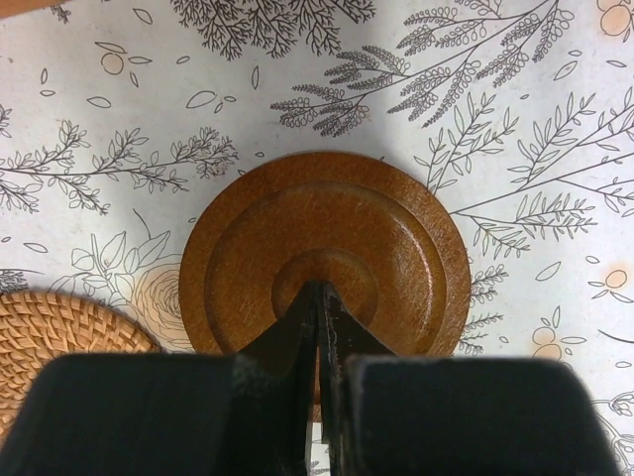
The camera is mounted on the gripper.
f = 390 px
depth check: the spot at pixel column 235, row 52 beyond the spot at pixel column 139, row 320?
(A) Yes (B) No
B
From the camera, how far is the spot at pixel column 70, row 146?
(A) 0.14 meters (B) 0.08 meters
A
Can you tell how far the spot at pixel column 236, row 154 is from the camera?
(A) 0.14 meters (B) 0.09 meters
A
The spot at pixel column 448, row 40 is how far from the camera?
(A) 0.13 meters (B) 0.09 meters (C) 0.20 meters (D) 0.06 meters
A
0.3 meters — is the spot at pixel column 116, row 85 closer than that to the camera?
(A) No (B) Yes
B
